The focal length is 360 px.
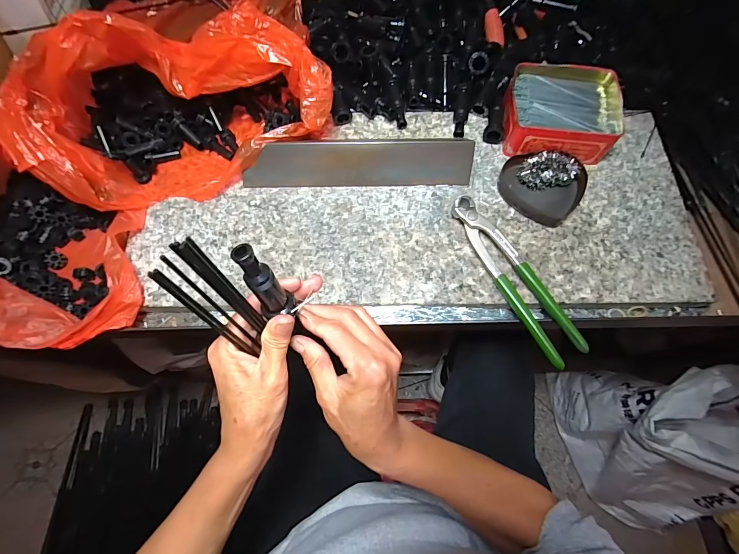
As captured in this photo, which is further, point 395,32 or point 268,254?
point 395,32

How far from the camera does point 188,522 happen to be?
260 millimetres

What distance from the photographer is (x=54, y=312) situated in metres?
0.37

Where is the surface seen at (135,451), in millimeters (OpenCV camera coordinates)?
(-648, 485, 1004)

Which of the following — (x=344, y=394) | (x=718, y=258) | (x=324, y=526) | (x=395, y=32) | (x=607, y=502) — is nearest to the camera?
(x=344, y=394)

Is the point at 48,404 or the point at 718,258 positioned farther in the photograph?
the point at 48,404

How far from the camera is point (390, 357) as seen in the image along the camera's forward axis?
27.0 cm

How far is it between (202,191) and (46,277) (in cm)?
19.3

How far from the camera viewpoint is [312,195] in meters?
0.43

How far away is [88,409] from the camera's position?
1046 millimetres

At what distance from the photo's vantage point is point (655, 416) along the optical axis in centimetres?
65.9

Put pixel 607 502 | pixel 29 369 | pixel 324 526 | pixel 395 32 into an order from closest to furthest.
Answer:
pixel 324 526
pixel 395 32
pixel 29 369
pixel 607 502

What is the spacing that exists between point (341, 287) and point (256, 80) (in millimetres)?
245

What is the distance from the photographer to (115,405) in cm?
104.9

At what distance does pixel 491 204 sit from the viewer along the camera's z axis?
0.42 m

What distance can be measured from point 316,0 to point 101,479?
49.21 inches

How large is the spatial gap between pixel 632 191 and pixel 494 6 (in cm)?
30.2

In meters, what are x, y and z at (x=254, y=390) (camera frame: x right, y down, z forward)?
(-0.080, 0.079, 0.252)

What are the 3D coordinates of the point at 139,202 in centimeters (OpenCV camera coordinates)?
(-26.8, -8.7, 42.2)

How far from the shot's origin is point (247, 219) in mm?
420

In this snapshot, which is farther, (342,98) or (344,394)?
(342,98)

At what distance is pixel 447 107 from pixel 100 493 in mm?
1263

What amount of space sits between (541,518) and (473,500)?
0.06 m
